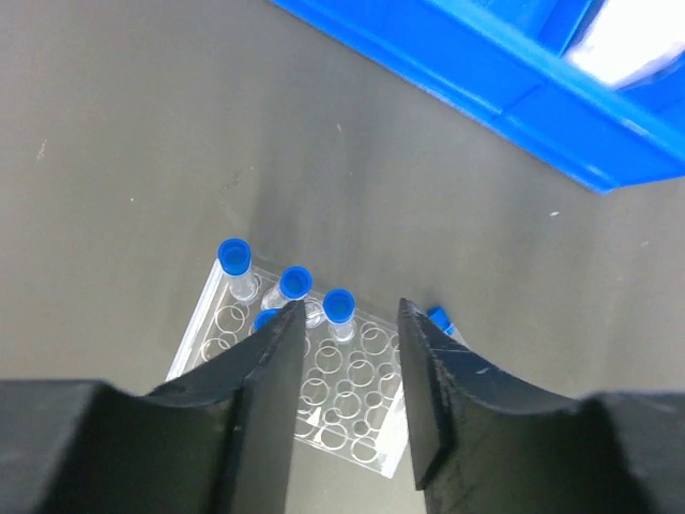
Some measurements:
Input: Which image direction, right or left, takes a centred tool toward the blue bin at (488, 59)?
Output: right
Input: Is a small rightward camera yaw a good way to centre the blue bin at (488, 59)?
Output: yes
